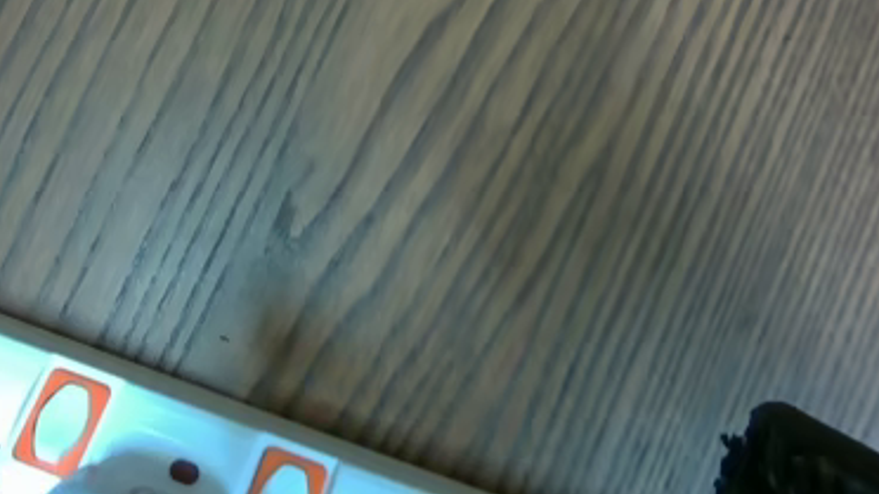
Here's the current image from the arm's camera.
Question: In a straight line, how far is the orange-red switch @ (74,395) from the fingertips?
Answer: I'd put it at 0.111 m.

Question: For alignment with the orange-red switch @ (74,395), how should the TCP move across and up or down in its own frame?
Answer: It's 0.070 m to the left and 0.054 m down in the gripper's frame.

